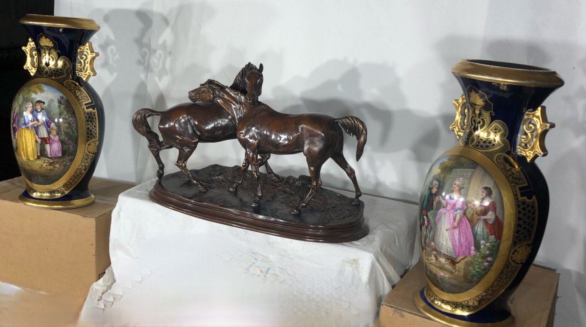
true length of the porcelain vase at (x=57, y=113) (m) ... 0.50
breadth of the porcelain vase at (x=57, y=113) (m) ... 0.24
